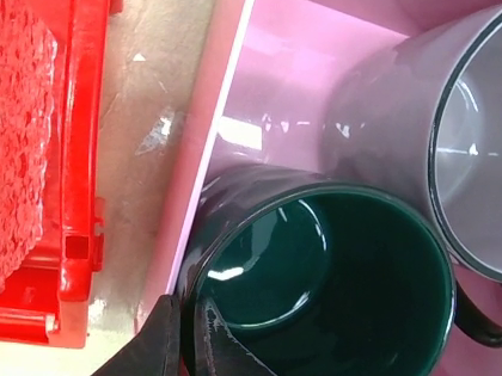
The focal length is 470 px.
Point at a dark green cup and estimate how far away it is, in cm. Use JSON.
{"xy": [323, 272], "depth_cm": 19.7}
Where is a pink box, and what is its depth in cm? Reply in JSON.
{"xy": [297, 18], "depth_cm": 20.5}
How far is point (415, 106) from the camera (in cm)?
13.9
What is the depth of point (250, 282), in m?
0.204
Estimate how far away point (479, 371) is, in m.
0.198
